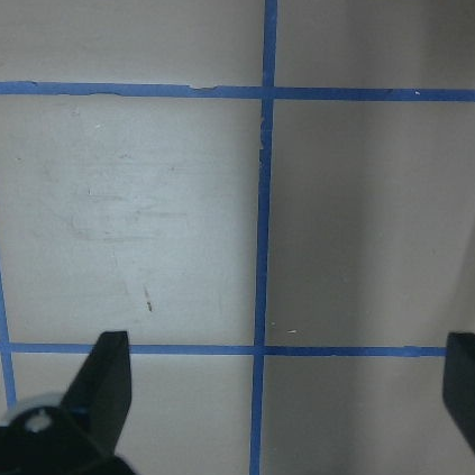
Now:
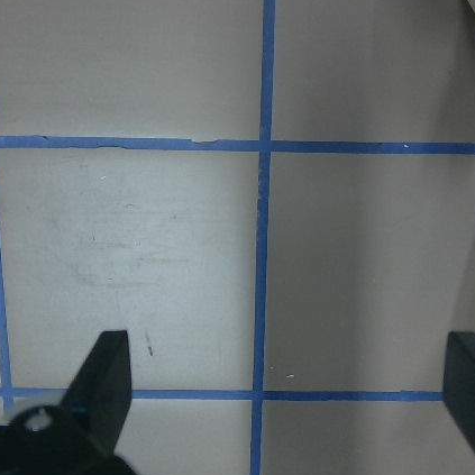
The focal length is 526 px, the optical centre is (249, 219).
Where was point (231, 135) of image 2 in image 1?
[232, 80]
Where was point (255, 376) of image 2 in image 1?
[256, 332]
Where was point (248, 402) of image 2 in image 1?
[250, 357]
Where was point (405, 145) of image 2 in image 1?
[417, 92]
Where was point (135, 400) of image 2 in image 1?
[134, 357]
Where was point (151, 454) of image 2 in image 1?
[152, 408]
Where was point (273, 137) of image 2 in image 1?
[276, 83]
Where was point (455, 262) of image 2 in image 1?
[465, 215]
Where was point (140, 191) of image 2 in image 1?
[136, 141]
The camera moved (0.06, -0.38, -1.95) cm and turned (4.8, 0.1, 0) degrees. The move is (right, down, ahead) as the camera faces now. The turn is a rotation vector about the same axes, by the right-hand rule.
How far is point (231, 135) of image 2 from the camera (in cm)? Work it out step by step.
Match in image 1: (232, 80)
Lens distortion: small
With the camera's turn undone = (232, 80) rotated by (-4.8, -0.1, 0) degrees = (231, 126)
Disparity in y = 126 - 135 = -9 px, too small to triangulate
Estimated depth ~ 45.3 cm
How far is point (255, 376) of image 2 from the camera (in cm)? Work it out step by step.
Match in image 1: (256, 332)
Lens distortion: small
With the camera's turn undone = (256, 332) rotated by (-4.8, -0.1, 0) degrees = (255, 379)
Disparity in y = 379 - 376 = 3 px, too small to triangulate
Estimated depth ~ 49.8 cm
